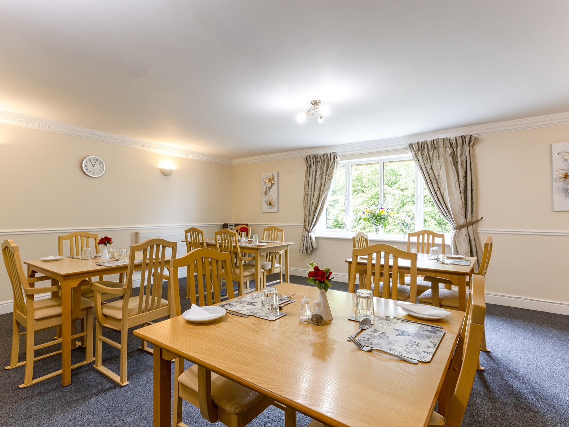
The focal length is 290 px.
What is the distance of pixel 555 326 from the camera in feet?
10.4

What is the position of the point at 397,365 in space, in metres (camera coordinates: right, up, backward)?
(0.36, -0.48, -0.92)

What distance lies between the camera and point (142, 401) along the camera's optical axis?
1.86 meters

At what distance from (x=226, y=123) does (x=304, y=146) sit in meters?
1.86

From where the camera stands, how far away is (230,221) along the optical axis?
6617mm

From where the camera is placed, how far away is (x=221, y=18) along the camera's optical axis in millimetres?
1830

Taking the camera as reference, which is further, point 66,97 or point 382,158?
point 382,158

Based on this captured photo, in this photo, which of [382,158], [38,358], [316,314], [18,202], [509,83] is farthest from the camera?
[382,158]

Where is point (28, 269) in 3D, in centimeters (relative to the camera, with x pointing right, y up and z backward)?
(-229, -50, -253)

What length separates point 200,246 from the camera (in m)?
3.81

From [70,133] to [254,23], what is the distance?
3429 millimetres

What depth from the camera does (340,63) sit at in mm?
2367

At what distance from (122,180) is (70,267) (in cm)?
263

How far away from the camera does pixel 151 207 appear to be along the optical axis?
497 centimetres

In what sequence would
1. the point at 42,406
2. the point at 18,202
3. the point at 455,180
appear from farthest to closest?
the point at 455,180 → the point at 18,202 → the point at 42,406

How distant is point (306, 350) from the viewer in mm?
1019

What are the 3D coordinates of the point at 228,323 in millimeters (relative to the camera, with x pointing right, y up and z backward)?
(-246, -480, -1256)

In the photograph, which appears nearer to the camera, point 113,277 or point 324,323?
point 324,323

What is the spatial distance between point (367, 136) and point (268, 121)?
69.0 inches

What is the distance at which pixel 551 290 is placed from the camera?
12.0 feet

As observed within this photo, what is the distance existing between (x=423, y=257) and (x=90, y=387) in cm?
308

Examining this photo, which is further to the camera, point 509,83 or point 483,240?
point 483,240

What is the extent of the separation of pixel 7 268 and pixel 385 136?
4755mm
